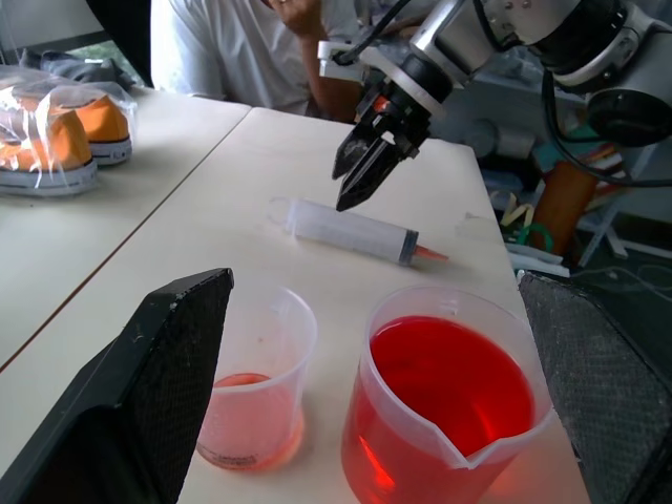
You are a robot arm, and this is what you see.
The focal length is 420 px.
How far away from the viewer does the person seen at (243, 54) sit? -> 858mm
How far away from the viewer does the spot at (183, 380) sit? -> 72mm
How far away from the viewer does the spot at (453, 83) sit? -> 327mm
